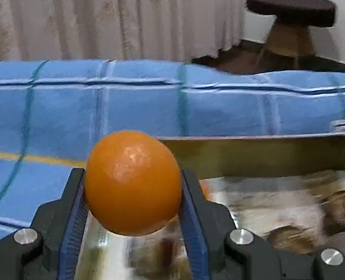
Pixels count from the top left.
Question: Please determine how far apart pixel (199, 63) and pixel (60, 126) are. Report lengths in centimetres.
Answer: Roughly 195.8 centimetres in a straight line.

Question: How far apart are pixel (70, 45) and pixel (297, 196) in real space, point to point in centimetres?
Answer: I get 122.8 centimetres.

Question: Who's farther from the camera here, pixel (297, 196) or pixel (70, 45)?
Answer: Pixel (70, 45), I'd say.

Question: I'm wondering how far pixel (245, 116) is from pixel (295, 102). Report lengths in centimetres.
Answer: 4.9 centimetres or so.

Question: How far is pixel (58, 127) from me, looking through this camera in centimetres?
Answer: 28.3 centimetres.

Question: Depth to pixel (199, 63), please. Report lengths in centimetres.
Answer: Around 214.6 centimetres.

Question: what depth is pixel (245, 116) at
Report lengths in centimetres.
Answer: Approximately 26.5 centimetres.

Question: Camera distance of pixel (295, 102) in centimetres?
Answer: I'd say 26.5 centimetres.

